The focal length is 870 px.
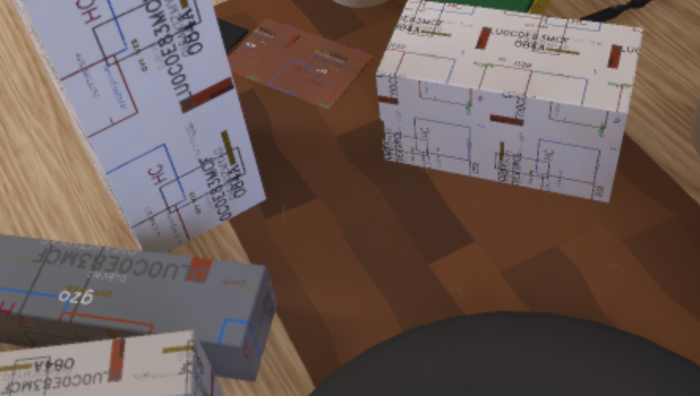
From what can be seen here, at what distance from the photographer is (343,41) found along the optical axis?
0.56m

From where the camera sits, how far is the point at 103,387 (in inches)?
13.40

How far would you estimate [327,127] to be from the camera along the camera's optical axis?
0.52 m

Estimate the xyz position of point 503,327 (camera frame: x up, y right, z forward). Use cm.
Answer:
(-6.0, 7.1, 41.2)

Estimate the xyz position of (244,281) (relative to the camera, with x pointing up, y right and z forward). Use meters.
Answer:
(-0.040, -0.051, 0.414)

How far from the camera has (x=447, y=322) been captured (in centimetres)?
41.5

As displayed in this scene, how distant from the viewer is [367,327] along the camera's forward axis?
43.5cm

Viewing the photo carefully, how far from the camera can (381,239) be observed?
0.47 meters

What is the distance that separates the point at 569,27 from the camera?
0.45m

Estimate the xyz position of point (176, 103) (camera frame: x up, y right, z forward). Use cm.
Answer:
(4.5, -8.2, 40.5)

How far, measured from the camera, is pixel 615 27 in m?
0.45

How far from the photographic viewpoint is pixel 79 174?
20.33 inches
